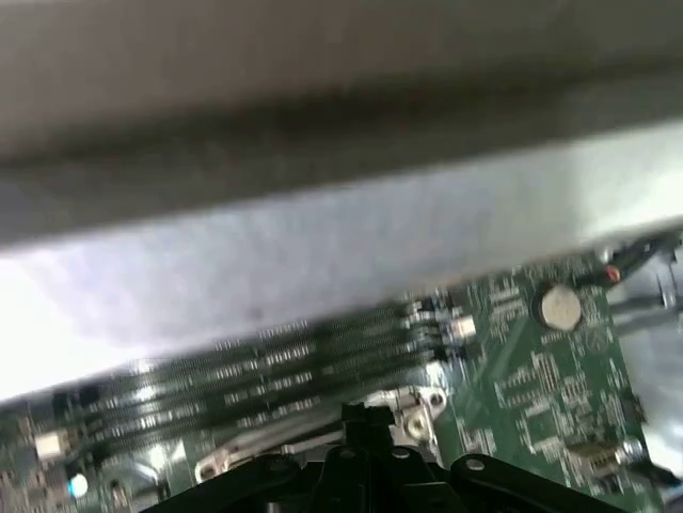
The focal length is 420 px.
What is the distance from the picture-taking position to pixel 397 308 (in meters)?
0.177

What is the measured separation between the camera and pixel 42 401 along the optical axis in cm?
13.7

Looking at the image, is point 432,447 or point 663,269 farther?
point 663,269

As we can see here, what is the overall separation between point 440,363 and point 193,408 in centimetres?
10.2

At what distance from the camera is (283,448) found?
0.163m

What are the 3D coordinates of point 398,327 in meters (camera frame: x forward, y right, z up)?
(0.178, 0.024, -0.028)

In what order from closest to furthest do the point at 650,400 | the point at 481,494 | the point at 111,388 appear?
the point at 481,494
the point at 111,388
the point at 650,400

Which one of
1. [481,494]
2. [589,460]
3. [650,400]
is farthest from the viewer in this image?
[650,400]

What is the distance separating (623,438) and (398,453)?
0.145m

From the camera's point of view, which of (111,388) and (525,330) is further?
(525,330)

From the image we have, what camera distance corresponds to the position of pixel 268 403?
0.543 feet

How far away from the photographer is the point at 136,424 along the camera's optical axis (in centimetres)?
15.5

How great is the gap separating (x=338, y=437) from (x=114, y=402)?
8.5 centimetres

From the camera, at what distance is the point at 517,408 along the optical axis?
0.613 ft

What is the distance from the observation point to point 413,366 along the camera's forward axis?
0.178 metres

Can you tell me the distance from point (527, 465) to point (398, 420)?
66mm

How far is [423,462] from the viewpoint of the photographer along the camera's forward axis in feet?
0.357

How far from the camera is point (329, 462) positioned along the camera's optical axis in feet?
0.344

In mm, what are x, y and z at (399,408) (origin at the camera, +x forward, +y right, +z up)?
(172, 24, -60)

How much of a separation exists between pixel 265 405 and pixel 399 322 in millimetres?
64

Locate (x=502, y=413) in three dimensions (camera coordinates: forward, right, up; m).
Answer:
(0.185, 0.071, -0.067)

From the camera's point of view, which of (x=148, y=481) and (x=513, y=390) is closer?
(x=148, y=481)

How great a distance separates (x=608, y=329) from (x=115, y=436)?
8.60 inches
